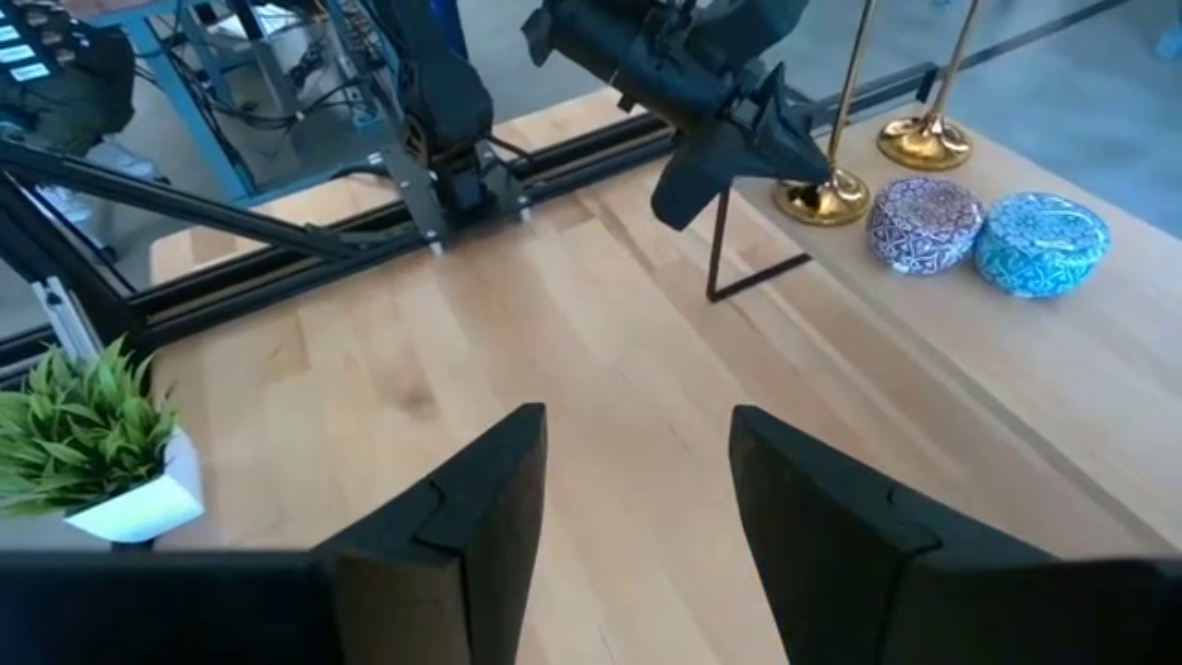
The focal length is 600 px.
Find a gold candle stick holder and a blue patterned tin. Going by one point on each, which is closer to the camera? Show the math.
Gold candle stick holder: pixel (926, 145), depth ≈ 45.3 cm
Blue patterned tin: pixel (1044, 241), depth ≈ 33.9 cm
Depths: 33.9 < 45.3
Answer: blue patterned tin
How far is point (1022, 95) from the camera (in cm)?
229.9
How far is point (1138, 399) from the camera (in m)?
0.308
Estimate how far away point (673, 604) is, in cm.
39.9
